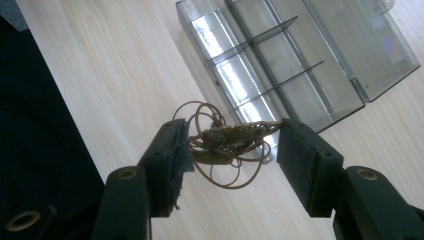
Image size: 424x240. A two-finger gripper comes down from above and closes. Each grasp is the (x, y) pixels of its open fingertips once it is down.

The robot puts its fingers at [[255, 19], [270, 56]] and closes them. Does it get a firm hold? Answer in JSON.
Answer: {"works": true}

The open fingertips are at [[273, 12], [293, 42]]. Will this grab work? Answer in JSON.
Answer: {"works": true}

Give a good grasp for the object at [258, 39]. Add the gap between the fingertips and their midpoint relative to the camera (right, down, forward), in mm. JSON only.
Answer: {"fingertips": [[257, 29], [264, 48]], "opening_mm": 24, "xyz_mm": [59, -98, 262]}

